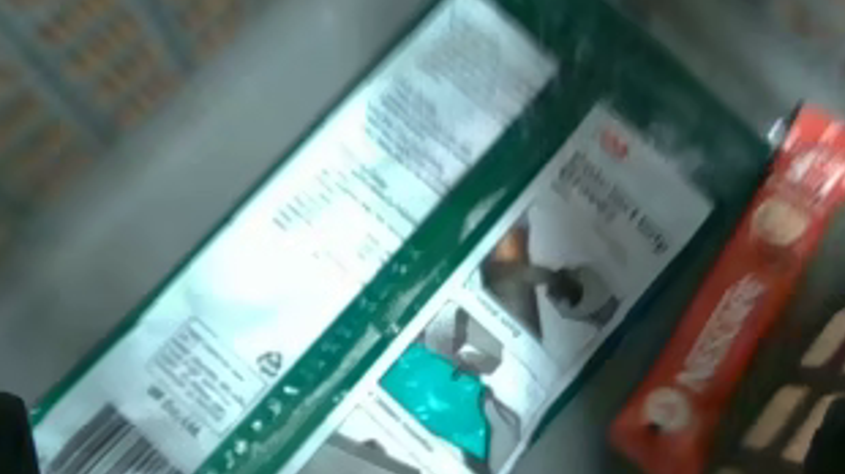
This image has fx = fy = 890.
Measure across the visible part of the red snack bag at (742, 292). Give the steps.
True size ≈ 15.3 cm
Edges: (646, 470), (837, 121)
Size in the image = √((837 - 646)² + (470 - 121)²) = 398 px
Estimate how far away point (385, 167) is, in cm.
32.1
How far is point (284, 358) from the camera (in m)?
0.30
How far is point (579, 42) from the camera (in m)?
0.34
